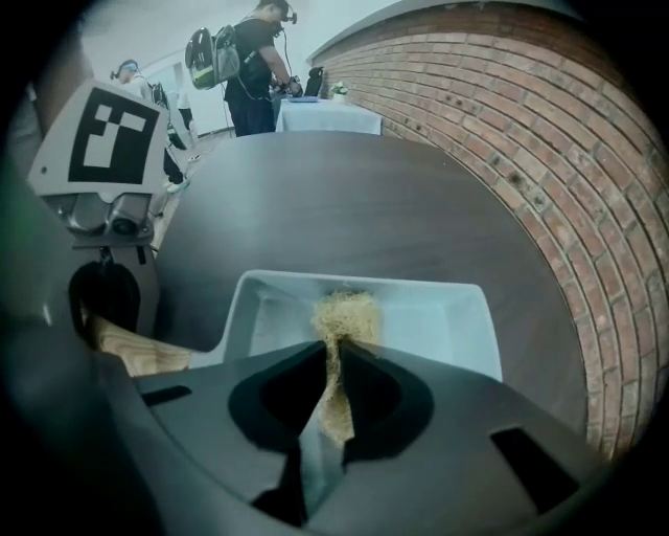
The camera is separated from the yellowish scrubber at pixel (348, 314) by 0.12 metres.
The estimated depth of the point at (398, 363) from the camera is 0.07 metres.
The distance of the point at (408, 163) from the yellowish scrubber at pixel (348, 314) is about 0.38 metres.
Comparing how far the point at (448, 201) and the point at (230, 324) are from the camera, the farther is the point at (448, 201).
